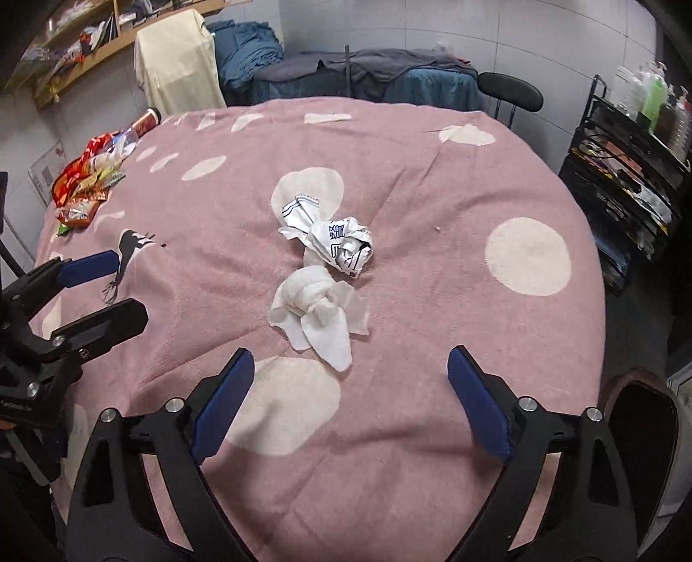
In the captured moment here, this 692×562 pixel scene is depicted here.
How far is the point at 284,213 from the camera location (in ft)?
0.72

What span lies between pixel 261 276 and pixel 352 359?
0.10 m

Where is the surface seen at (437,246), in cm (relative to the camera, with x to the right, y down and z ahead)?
(6.3, -2.4, 18.6)

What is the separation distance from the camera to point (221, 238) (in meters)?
0.21

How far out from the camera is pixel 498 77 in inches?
30.30

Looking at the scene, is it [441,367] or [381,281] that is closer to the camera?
[441,367]

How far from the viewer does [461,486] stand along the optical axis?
7.8 cm

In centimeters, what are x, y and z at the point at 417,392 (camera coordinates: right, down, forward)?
(2.9, 4.9, 10.6)

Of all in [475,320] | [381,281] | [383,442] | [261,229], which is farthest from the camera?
[261,229]

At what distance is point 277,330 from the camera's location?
6.87 inches

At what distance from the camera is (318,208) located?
0.23 m

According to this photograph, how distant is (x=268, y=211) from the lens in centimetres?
22.9

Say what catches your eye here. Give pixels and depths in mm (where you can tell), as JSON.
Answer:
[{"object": "bin", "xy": [640, 423]}, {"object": "crumpled printed wrapper", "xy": [341, 242], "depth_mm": 193}, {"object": "twisted white tissue", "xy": [318, 317], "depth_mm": 162}]

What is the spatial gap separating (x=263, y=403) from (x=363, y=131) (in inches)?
11.40

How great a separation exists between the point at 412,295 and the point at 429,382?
0.247 feet

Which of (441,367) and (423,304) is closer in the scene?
(441,367)

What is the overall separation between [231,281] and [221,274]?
0.01 meters

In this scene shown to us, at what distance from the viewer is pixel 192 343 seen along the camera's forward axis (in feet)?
0.45
